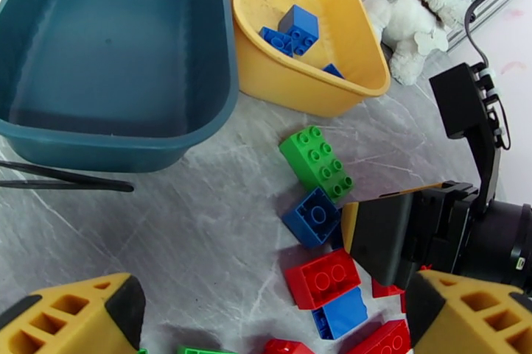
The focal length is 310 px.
If you trim the photo inward from its right edge, which gets cut off first, the plush husky or the blue lego at (298, 23)?

the plush husky

Suppose I mirror this picture across its horizontal axis. Would the plush husky then appear on the left or right?

right

If the camera's view of one object were obstructed by the other after lining them up, which would be getting obstructed, the red lego at (318, 281) or the blue lego at (298, 23)?

the blue lego

Cropping away the upper part of the picture bit by bit, which of the red lego at (318, 281) or the blue lego at (298, 23) is the last to remain?

the red lego

